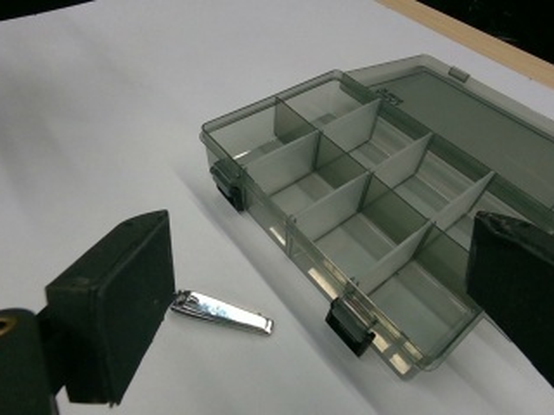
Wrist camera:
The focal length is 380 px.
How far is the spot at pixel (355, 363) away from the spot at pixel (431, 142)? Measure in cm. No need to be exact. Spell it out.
sixteen centimetres
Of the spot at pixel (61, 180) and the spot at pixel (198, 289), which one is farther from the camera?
the spot at pixel (61, 180)
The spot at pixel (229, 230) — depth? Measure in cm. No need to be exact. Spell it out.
twenty-five centimetres
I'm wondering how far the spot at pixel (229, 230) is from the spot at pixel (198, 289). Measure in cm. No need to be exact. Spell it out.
five centimetres
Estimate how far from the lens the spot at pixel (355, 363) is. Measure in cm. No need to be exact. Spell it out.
twenty centimetres
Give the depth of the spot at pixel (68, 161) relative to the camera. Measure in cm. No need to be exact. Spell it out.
twenty-nine centimetres
